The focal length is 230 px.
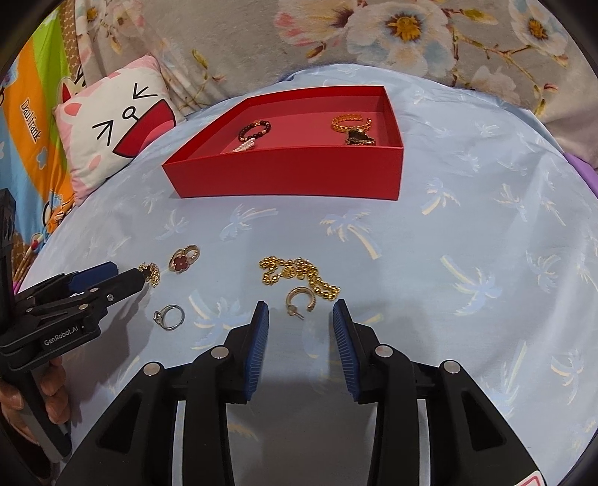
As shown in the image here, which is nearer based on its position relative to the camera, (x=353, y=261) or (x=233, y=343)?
(x=233, y=343)

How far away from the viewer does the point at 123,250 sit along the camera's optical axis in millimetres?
206

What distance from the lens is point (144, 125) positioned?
41.2 cm

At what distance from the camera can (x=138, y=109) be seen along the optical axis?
0.386 meters

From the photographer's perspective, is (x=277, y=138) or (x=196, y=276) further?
(x=277, y=138)

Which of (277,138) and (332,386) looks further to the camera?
(277,138)

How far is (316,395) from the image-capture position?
10.0 centimetres

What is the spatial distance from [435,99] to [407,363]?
41.0cm

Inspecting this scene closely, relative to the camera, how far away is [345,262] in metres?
0.151

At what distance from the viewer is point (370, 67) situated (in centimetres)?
34.1

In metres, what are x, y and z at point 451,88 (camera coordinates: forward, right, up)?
(0.291, 0.292, 0.315)

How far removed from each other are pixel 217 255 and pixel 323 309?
3.75 inches

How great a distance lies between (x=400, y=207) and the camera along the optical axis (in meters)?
0.176

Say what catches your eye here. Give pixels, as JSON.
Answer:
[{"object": "gold hoop earring", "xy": [300, 296]}, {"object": "beaded gold chain", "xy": [299, 276]}]

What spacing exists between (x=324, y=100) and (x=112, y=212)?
0.395m

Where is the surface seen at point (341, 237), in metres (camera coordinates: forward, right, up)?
(0.165, 0.030, 0.010)

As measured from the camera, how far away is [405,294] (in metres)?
0.127

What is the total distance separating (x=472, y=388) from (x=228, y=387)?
8.1 cm
